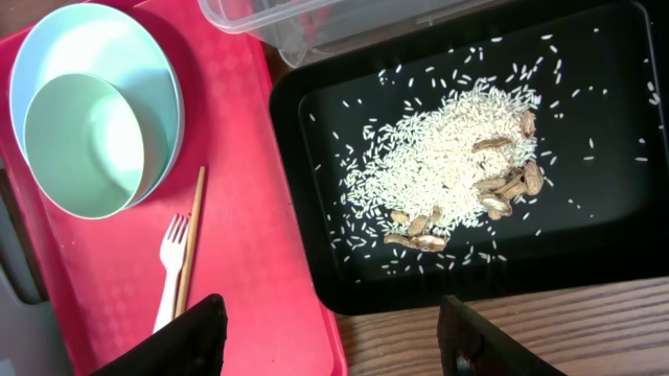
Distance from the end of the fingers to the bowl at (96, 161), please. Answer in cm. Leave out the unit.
32.6

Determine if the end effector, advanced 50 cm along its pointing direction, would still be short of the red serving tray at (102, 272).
nope

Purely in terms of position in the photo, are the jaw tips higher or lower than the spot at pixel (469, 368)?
higher

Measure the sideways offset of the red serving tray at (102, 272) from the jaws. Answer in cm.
left: 23.8

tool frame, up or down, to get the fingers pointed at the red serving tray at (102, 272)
down

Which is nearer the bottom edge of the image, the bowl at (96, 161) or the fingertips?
the fingertips

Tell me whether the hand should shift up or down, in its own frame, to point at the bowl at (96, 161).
down

